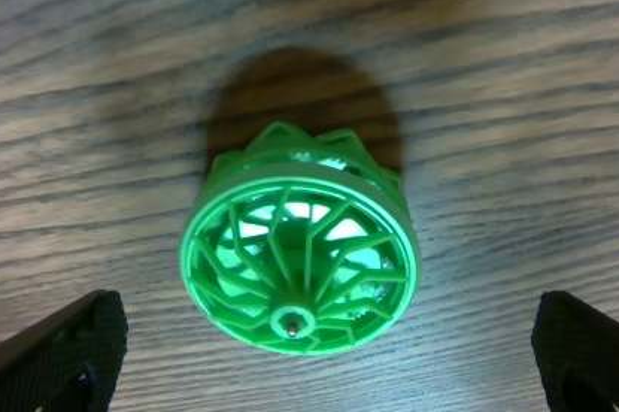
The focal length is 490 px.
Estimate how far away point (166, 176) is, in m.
0.12
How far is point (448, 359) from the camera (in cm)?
14.8
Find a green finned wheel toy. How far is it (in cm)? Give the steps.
Location: (302, 250)
Opposite edges: (187, 227), (417, 252)
Size in pixels = sqrt((417 - 187)^2 + (252 - 227)^2) = 231 px
True size: about 4.6 cm
Depth = focal length * true size / size in pixels = 490 * 4.6 / 231 = 9.8 cm
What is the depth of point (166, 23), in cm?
10.1
